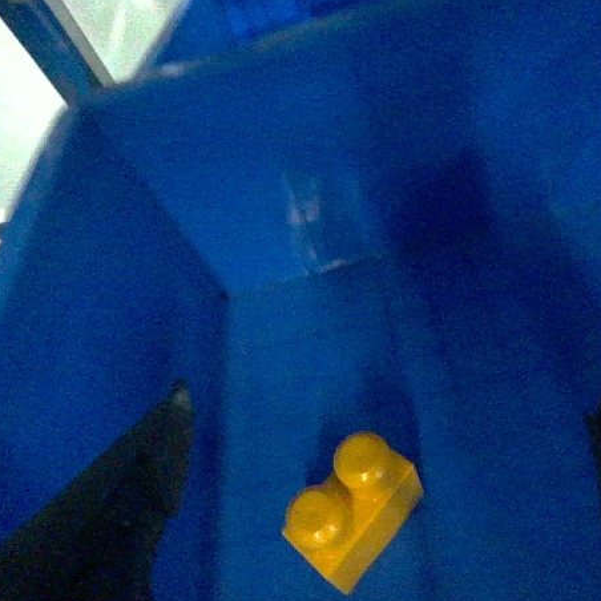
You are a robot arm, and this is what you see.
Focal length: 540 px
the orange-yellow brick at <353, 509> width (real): 6 cm.
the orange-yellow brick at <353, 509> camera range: 24 cm.
